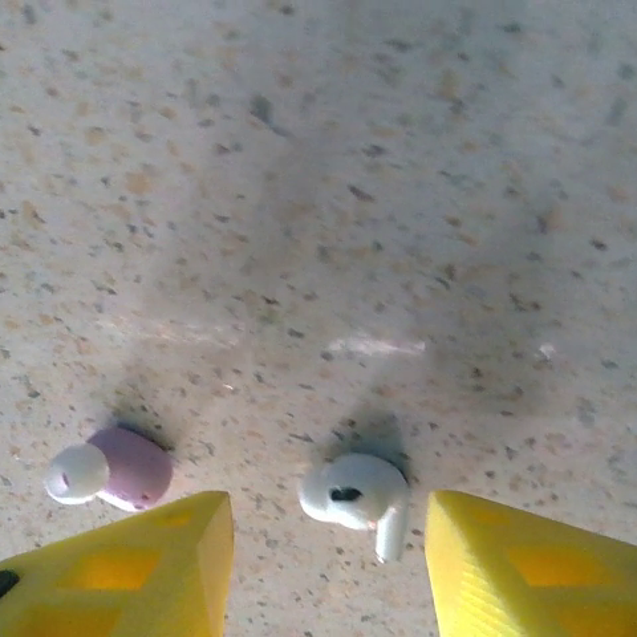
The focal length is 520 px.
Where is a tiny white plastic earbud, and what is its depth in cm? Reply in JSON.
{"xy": [358, 491], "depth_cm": 10.6}
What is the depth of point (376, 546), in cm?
12.6
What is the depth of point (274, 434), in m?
0.117
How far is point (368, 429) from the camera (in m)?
0.112
